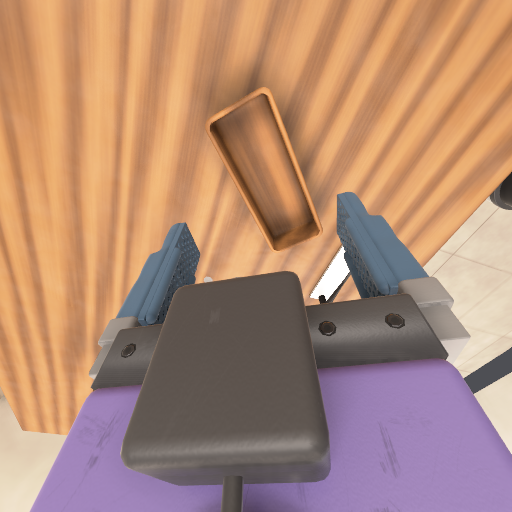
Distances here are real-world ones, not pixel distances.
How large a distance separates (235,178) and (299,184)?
11.1 cm

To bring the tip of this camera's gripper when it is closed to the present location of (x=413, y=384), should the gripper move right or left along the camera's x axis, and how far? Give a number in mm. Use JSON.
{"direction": "right", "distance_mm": 30}

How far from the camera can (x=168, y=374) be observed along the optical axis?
0.04 m

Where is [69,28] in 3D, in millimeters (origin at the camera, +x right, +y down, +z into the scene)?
(-220, -268, 282)

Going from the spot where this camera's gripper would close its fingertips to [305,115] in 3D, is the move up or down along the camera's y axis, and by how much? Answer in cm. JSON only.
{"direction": "up", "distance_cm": 17.8}

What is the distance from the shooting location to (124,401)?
62 mm

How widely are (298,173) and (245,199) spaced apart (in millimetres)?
82

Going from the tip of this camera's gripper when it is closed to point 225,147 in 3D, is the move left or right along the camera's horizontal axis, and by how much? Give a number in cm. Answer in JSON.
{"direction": "left", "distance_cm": 4.8}

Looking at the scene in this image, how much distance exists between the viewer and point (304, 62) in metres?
0.30

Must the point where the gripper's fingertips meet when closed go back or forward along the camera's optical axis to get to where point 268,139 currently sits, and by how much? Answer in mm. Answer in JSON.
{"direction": "forward", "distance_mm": 191}

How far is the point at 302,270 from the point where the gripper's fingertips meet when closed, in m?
0.35

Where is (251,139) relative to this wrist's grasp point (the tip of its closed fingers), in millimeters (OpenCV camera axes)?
(-11, -150, 191)

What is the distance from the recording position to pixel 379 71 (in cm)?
30.8

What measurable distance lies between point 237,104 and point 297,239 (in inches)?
8.32

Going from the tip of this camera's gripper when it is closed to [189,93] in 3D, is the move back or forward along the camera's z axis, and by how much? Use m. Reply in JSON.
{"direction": "forward", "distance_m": 0.163}

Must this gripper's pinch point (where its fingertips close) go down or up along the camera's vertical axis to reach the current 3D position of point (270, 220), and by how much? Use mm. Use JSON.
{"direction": "up", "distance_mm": 43}

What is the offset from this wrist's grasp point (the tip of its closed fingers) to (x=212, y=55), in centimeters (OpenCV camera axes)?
(-5.8, -23.0, 14.1)

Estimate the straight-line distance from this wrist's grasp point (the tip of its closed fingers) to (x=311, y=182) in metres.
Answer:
0.27

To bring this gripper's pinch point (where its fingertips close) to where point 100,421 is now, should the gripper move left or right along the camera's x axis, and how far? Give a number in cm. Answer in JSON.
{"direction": "left", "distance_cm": 4.3}

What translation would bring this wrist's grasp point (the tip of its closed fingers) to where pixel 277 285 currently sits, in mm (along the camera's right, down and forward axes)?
(1, 26, -104)
